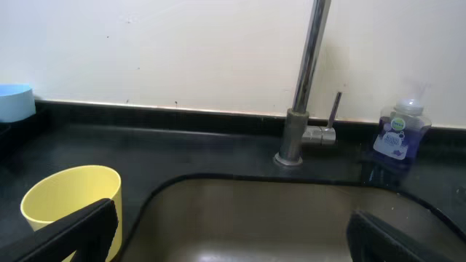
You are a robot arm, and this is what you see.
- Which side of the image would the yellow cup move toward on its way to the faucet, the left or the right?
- right
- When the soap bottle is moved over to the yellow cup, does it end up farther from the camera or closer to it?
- closer
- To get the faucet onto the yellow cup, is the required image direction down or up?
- down
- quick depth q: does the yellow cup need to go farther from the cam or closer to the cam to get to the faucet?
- farther
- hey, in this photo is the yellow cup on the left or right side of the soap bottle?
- left
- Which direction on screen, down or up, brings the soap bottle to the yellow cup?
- down
